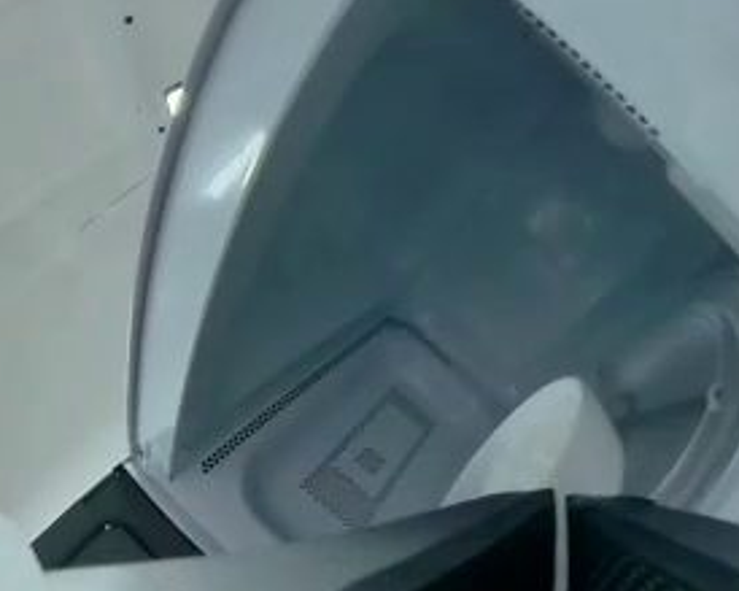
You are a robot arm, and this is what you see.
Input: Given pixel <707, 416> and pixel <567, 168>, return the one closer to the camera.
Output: pixel <707, 416>
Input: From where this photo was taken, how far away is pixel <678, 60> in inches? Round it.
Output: about 2 in
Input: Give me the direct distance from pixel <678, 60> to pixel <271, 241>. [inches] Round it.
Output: about 5 in
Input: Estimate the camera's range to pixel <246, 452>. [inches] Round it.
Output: about 11 in
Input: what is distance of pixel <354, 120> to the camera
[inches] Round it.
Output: about 4 in
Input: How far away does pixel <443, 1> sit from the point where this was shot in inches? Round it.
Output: about 3 in
